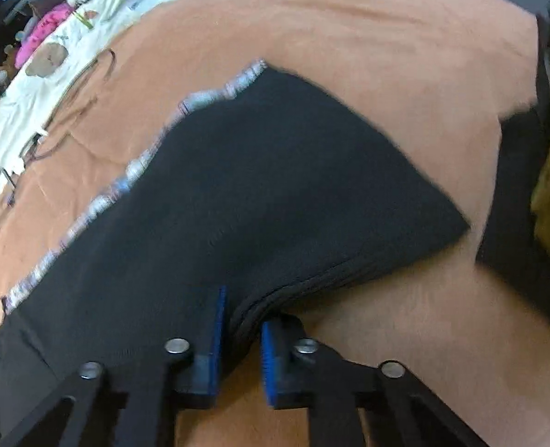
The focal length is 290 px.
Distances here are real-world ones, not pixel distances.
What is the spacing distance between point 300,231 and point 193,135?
0.344 ft

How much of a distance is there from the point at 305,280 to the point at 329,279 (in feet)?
0.04

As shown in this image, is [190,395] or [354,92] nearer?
[190,395]

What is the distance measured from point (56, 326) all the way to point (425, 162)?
0.28 m

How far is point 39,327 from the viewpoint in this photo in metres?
0.18

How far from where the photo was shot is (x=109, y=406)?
0.06m

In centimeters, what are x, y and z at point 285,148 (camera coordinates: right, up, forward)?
(0.6, 4.0, 15.3)

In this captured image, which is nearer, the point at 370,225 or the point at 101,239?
the point at 370,225

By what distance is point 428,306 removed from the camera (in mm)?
122

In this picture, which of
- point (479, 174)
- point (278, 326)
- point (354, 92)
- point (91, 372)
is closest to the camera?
point (91, 372)

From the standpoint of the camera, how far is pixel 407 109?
0.17m

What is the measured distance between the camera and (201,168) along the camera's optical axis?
6.62 inches

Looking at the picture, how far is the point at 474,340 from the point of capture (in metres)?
0.10

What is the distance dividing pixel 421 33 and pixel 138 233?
0.916 ft

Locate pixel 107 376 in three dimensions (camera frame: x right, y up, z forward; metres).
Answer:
(-0.045, -0.043, 0.063)

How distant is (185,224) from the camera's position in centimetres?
15.4

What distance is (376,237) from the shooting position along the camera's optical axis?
12.4cm

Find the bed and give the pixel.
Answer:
(382, 28)
